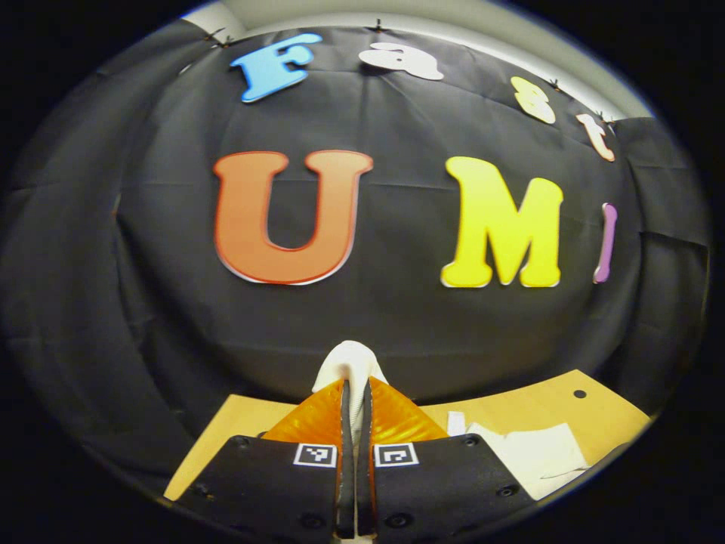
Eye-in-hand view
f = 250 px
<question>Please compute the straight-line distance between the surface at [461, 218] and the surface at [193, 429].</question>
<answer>99.2cm</answer>
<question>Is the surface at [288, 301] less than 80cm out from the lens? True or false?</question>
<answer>True</answer>
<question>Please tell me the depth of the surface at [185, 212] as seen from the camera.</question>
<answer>38.6cm</answer>
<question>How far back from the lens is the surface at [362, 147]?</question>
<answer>39.6cm</answer>
